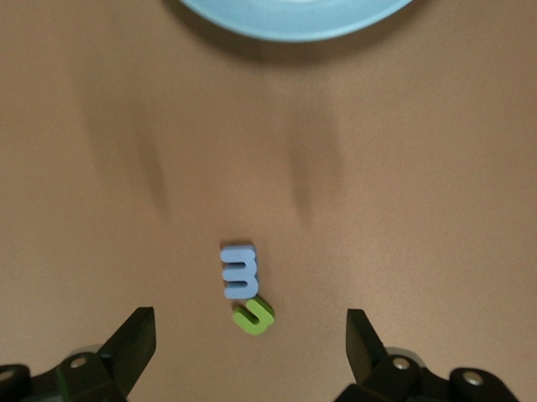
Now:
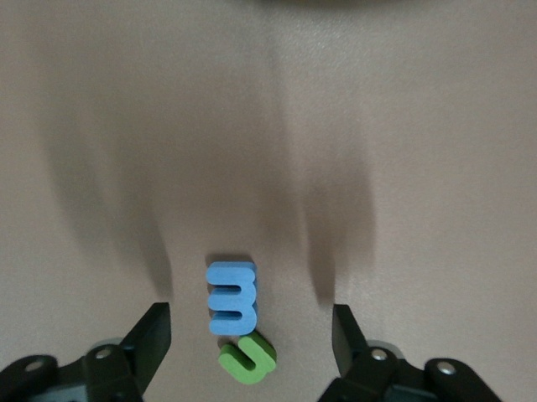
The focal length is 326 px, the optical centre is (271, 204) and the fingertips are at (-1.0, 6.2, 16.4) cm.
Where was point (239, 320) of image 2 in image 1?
[245, 288]
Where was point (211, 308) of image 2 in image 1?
[225, 280]
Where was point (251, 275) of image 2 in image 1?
[252, 255]
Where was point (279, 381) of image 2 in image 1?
[278, 332]
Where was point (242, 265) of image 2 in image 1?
[246, 247]
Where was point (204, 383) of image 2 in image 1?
[222, 336]
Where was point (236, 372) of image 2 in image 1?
[245, 325]
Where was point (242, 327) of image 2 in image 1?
[247, 292]
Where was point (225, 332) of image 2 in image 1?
[236, 296]
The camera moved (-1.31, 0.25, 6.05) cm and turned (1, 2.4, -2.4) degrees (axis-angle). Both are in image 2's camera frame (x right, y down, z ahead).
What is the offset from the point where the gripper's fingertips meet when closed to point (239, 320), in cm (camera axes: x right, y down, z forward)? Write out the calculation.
Match in image 1: (245, 288)
Lens distortion: small
Without the rotation = (245, 288) rotated by (-1, -2.4, 2.4) degrees = (227, 293)
Parallax in y = 293 − 320 = -27 px
Pixels from centre = 293 − 204 = 89 px
Depth = (focal length × move down − pixels from centre × move ahead) / parallax = (326 × 0.25 − 89 × 6.05) / (-27) = (81.5 − 538.45) / (-27) = -456.95 / (-27) = 16.9 cm
Right of the camera = (x − centre x) × depth / focal length = (239 − 271) × 16.9 / 326 = -1.7 cm
Down from the camera = (y − centre y) × depth / focal length = (320 − 204) × 16.9 / 326 = 6.0 cm
Offset = (right, down, depth) − fingertips = (-1.7, 6.0, 16.9) − (-1.0, 6.2, 16.4) = (-0.7, -0.2, 0.5) cm
Between the fingers? yes
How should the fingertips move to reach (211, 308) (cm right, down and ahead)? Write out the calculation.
Match in image 1: (225, 280)
Lens distortion: small
Without the rotation = (225, 280) rotated by (-1, -2.4, 2.4) degrees = (207, 284)
Parallax in y = 284 − 308 = -24 px
Pixels from centre = 284 − 204 = 80 px
Depth = (focal length × move down − pixels from centre × move ahead) / parallax = (326 × 0.25 − 80 × 6.05) / (-24) = (81.5 − 484) / (-24) = -402.5 / (-24) = 16.8 cm
Right of the camera = (x − centre x) × depth / focal length = (211 − 271) × 16.8 / 326 = -3.1 cm
Down from the camera = (y − centre y) × depth / focal length = (308 − 204) × 16.8 / 326 = 5.4 cm
Offset = (right, down, depth) − fingertips = (-3.1, 5.4, 16.8) − (-1.0, 6.2, 16.4) = (-2.1, -0.8, 0.4) cm
Between the fingers? maybe
